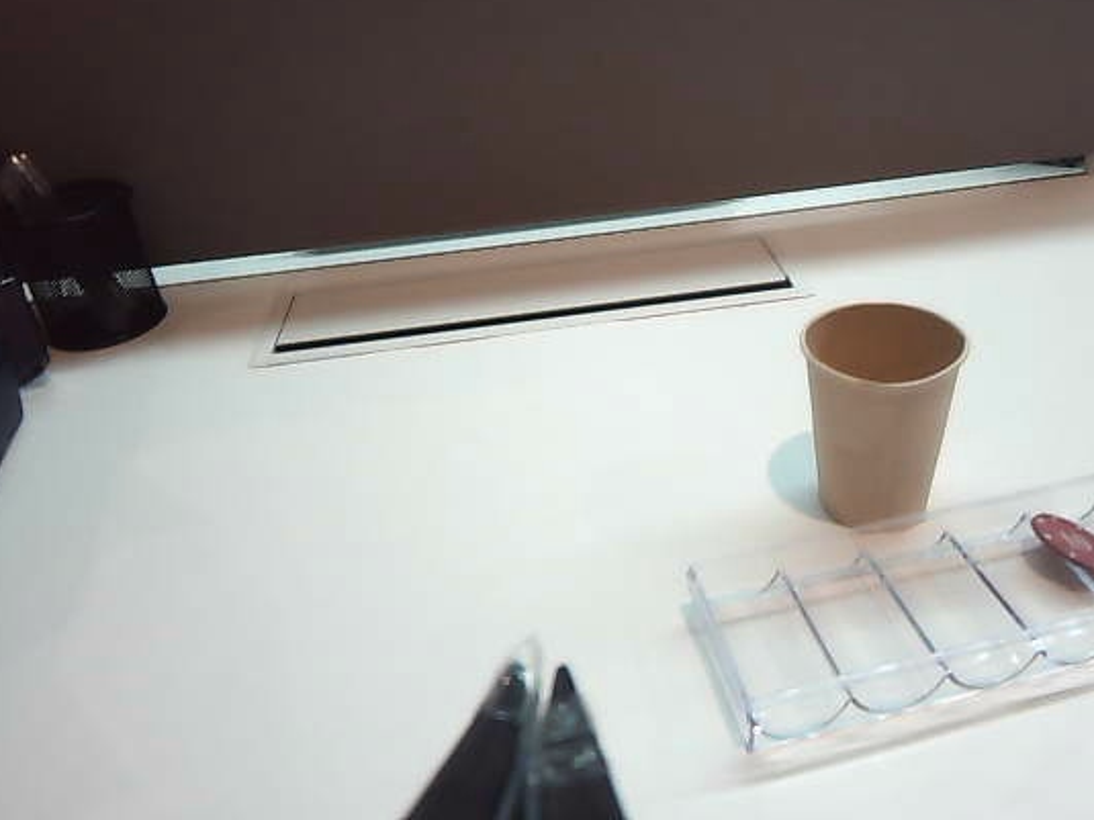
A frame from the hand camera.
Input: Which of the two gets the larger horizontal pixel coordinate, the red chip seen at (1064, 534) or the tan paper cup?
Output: The red chip
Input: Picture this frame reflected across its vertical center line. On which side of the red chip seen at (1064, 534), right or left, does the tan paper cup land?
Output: Right
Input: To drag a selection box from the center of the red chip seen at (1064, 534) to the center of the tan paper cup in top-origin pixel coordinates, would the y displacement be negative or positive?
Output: Negative
